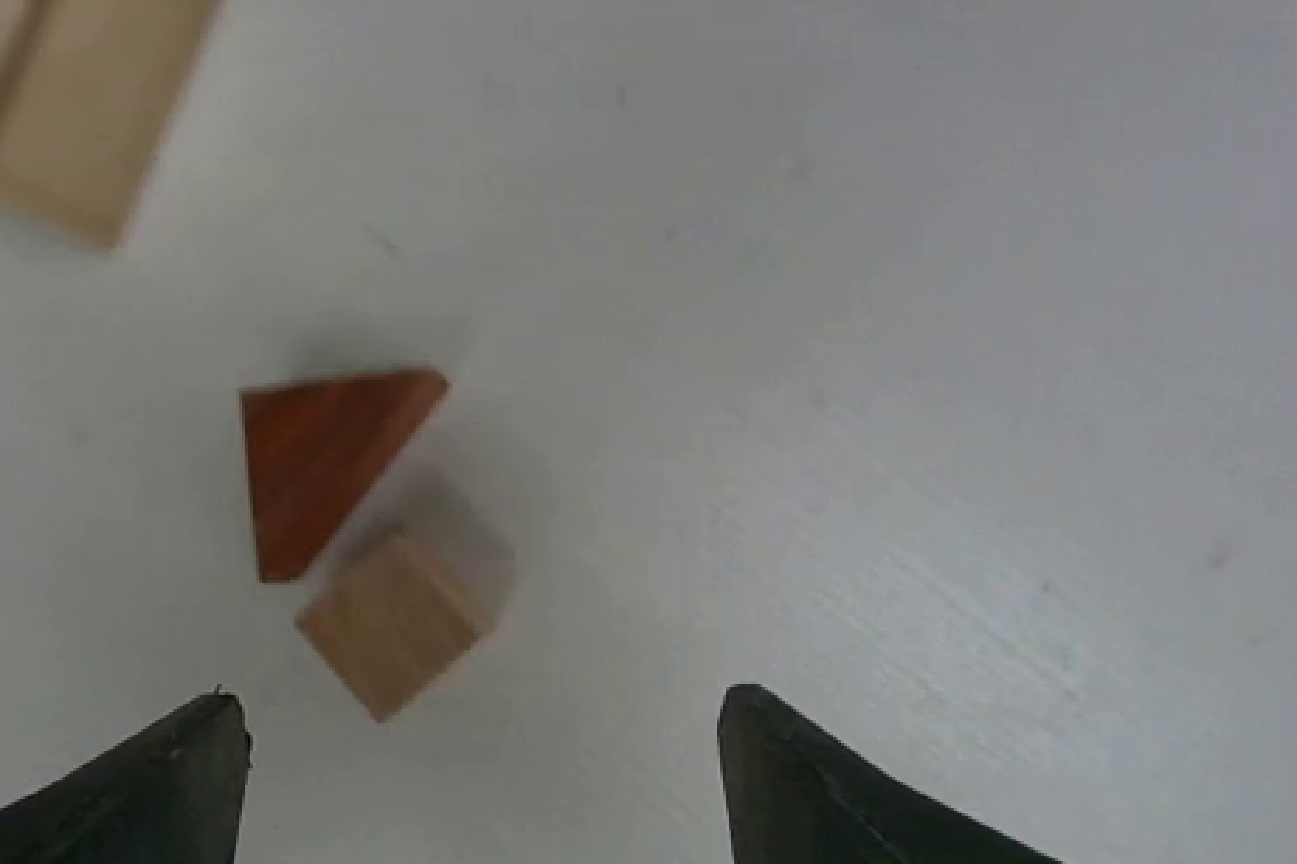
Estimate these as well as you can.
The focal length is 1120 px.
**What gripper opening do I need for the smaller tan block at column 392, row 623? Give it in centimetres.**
~3.2 centimetres

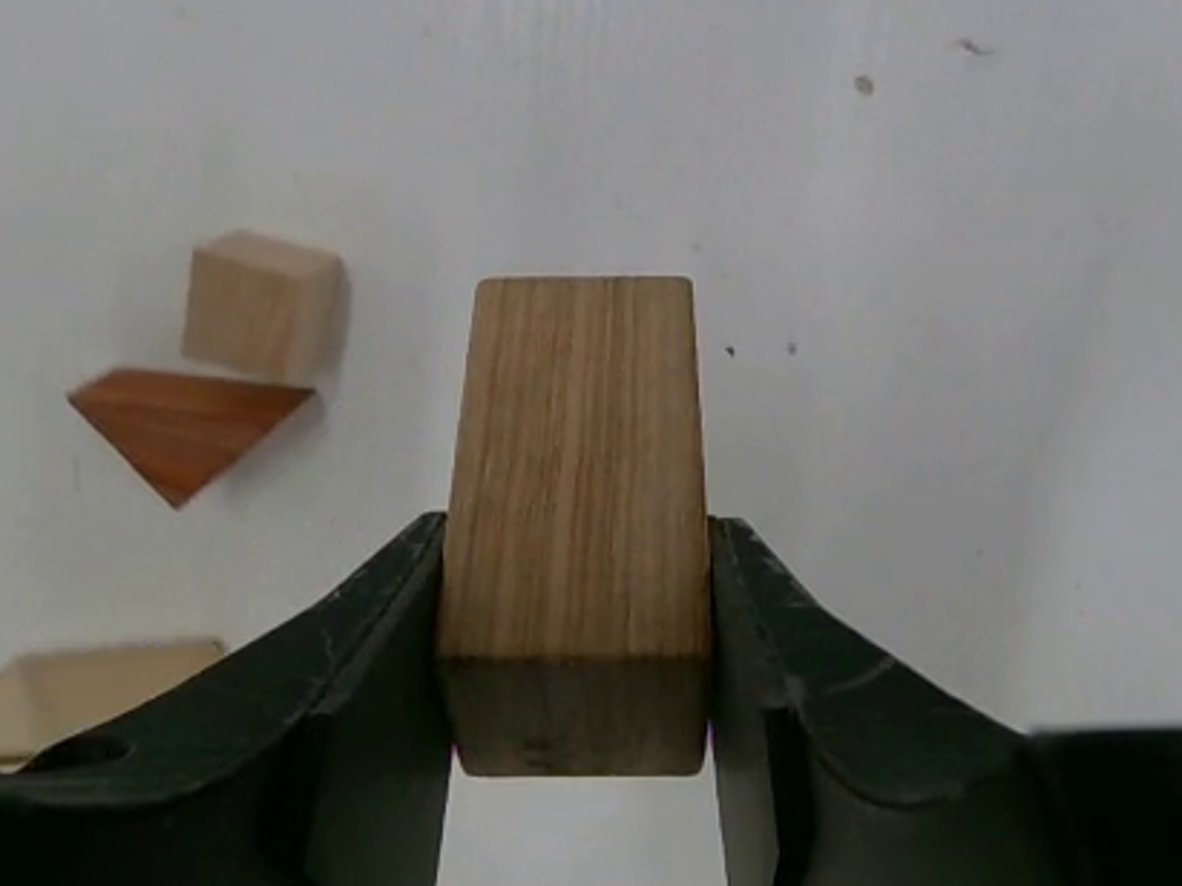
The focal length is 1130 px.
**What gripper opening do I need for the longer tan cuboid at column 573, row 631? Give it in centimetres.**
~2.8 centimetres

